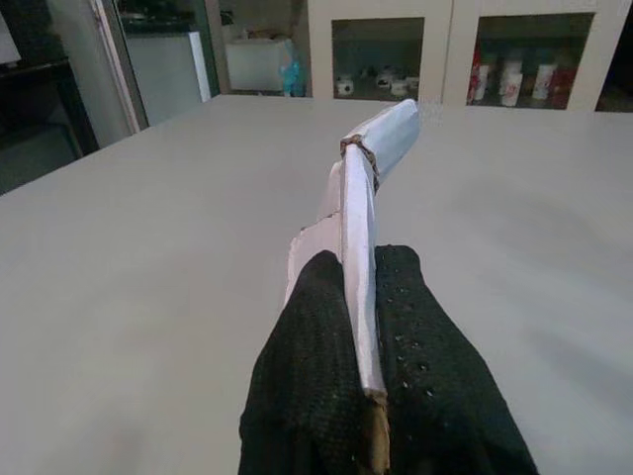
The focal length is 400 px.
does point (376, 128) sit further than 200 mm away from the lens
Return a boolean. False
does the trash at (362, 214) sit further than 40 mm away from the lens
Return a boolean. True
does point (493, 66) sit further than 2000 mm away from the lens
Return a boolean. False
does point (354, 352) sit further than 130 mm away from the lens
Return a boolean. False
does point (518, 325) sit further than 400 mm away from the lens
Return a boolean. False
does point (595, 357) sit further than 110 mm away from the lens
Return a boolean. True
